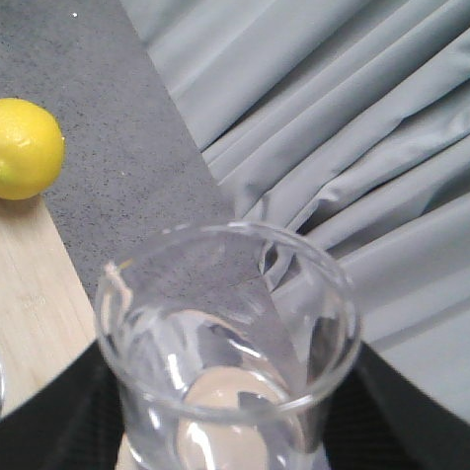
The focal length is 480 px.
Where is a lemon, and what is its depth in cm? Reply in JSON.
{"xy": [11, 141], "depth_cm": 30.3}
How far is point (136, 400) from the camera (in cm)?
8.1
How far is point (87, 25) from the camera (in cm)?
64.1
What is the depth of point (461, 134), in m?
0.525
